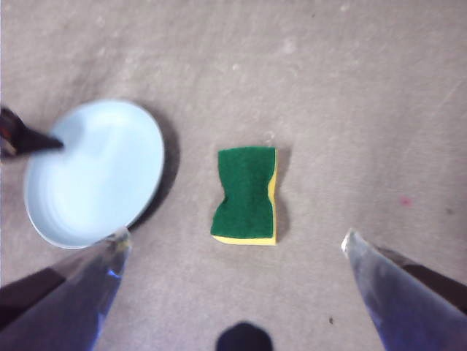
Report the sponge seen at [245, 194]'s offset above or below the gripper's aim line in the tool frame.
down: 2.8 inches
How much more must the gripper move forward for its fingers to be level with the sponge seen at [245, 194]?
7.7 inches
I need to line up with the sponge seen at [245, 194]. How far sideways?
right: 0.3 inches
